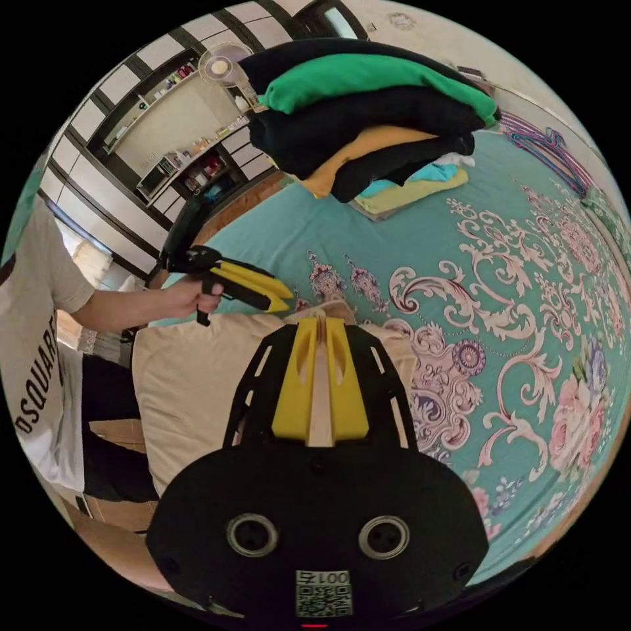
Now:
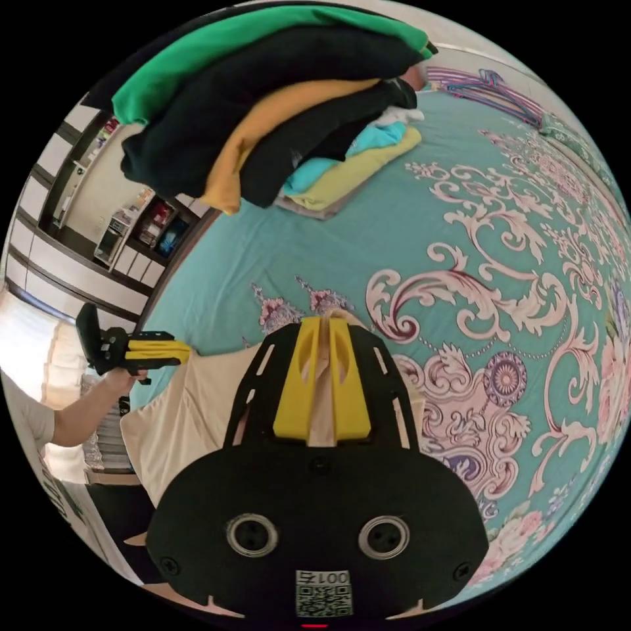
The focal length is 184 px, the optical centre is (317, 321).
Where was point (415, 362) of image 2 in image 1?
[410, 326]
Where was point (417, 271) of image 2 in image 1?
[428, 274]
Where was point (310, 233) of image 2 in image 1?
[362, 228]
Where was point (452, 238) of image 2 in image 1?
[459, 261]
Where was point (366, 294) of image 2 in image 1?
[390, 279]
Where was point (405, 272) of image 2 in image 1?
[420, 272]
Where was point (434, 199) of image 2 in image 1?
[457, 231]
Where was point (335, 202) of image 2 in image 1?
[386, 211]
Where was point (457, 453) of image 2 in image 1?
[426, 395]
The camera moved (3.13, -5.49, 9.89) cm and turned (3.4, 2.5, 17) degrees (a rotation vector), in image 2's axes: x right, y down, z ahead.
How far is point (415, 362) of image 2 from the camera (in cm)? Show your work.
In image 1: (410, 326)
Lens distortion: too large to triangulate
Estimated depth ~ 16.1 cm
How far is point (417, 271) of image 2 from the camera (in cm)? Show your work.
In image 1: (428, 274)
Lens distortion: too large to triangulate
Estimated depth ~ 18.6 cm
